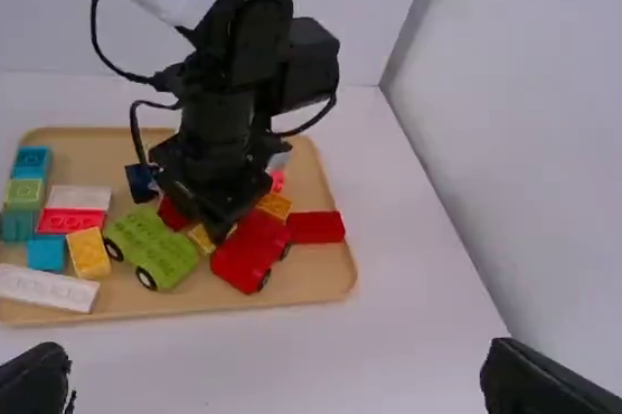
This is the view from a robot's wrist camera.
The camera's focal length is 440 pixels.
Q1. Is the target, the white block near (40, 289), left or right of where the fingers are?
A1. left

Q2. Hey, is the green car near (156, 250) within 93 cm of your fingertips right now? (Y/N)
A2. Y.

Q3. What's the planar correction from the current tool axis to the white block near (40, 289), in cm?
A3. left by 22.5, down by 18.0

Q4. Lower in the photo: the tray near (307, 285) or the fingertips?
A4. The fingertips.

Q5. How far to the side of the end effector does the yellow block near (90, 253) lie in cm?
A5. left by 18.8

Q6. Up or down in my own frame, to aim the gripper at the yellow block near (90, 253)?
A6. down

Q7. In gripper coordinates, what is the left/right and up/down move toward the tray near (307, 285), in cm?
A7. right by 3.3, down by 21.9

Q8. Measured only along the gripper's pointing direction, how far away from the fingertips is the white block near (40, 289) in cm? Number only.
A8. 26.6

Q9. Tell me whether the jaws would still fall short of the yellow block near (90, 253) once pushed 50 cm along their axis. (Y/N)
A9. N.

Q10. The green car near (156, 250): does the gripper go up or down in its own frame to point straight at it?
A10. down

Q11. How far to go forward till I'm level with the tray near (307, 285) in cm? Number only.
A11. 32.7

